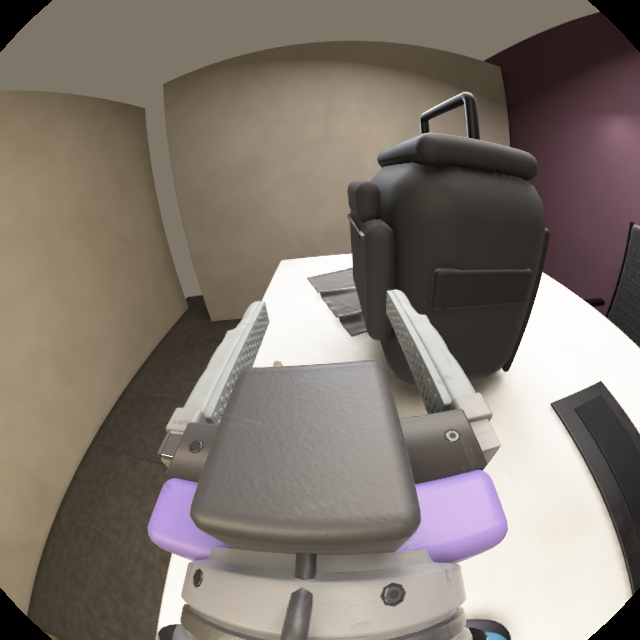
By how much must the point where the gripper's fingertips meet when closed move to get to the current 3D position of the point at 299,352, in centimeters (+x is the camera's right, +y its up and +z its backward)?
(-5.7, -9.2, -46.8)

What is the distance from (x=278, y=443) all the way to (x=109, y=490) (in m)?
1.73

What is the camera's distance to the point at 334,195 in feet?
5.83

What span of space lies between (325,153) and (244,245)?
99.7cm

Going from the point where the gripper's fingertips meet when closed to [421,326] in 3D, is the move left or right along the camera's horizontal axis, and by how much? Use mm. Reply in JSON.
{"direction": "right", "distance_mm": 46}

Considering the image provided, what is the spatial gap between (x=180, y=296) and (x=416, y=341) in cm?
298.6

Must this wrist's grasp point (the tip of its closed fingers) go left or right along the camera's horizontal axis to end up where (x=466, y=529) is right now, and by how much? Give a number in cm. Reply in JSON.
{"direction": "right", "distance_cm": 2.4}

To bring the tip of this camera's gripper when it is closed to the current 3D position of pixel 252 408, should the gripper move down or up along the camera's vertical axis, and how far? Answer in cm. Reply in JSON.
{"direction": "down", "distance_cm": 2.5}

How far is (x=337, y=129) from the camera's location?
1497mm

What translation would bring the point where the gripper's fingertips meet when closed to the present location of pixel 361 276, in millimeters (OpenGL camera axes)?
(68, 66, -259)

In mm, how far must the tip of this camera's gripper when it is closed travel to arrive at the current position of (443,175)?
250

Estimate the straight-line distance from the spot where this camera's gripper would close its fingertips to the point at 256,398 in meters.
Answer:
0.13

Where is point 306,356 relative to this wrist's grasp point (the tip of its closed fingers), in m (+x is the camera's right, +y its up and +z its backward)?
(-0.038, -0.100, -0.451)

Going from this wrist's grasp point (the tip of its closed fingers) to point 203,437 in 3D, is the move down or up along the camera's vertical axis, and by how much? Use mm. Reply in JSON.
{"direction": "down", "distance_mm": 42}

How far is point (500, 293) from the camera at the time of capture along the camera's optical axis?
11.94 inches

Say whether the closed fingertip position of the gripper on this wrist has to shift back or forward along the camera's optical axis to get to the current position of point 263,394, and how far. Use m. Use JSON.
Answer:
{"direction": "back", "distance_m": 0.124}

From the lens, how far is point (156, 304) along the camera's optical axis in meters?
2.13

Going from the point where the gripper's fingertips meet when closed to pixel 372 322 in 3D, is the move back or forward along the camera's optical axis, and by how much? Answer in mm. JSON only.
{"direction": "forward", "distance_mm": 230}

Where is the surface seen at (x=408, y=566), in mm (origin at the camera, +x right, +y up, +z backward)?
(15, -41, -25)

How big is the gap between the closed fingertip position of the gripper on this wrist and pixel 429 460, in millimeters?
129
